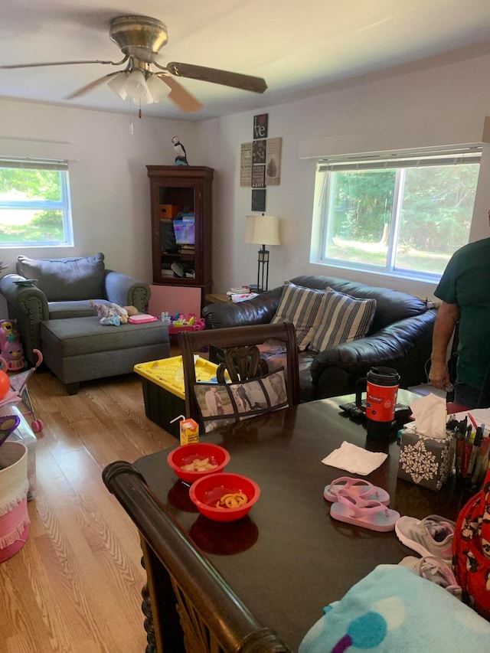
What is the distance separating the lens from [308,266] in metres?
4.06

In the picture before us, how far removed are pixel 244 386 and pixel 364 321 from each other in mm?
1785

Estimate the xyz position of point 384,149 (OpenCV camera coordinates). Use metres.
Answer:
(0.98, -1.24, 3.25)

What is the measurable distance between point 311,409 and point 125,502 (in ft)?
2.93

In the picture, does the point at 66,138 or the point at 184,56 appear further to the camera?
the point at 66,138

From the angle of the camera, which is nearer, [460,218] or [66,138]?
[460,218]

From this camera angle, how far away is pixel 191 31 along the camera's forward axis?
2.45 meters

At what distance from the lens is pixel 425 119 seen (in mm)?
3002

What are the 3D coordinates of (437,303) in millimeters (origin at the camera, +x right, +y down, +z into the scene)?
(1278, -152, 3074)

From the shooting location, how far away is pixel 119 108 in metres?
4.53

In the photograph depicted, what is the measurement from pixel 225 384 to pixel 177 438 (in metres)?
1.55

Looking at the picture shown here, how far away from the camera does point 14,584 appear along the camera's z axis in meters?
1.73

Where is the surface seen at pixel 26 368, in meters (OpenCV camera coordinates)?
(-1.86, 0.36, 3.94)

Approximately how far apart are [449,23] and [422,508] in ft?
7.59

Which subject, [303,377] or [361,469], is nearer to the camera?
[361,469]

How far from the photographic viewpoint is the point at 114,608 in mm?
1632

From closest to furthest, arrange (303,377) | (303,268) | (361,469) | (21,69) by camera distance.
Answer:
1. (361,469)
2. (303,377)
3. (21,69)
4. (303,268)

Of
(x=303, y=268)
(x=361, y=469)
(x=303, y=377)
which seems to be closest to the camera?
(x=361, y=469)

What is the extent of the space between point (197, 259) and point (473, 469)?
4156mm

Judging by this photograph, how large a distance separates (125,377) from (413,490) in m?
3.16

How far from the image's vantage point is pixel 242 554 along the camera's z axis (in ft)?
2.68

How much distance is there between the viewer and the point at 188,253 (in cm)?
502

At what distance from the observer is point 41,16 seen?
229cm
